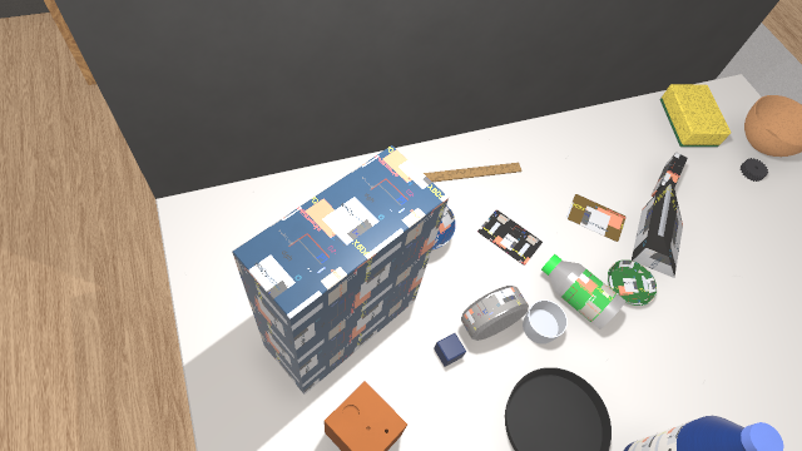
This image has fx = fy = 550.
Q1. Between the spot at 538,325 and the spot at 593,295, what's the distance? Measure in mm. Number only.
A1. 83

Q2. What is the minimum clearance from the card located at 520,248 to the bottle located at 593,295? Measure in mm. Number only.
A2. 25

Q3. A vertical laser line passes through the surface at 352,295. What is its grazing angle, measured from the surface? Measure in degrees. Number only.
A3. 0

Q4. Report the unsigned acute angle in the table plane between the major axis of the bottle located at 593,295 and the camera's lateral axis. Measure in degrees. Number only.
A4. 44

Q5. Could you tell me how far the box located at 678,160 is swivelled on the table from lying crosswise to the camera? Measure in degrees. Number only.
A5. 58

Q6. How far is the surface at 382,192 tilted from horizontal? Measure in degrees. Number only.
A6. 0

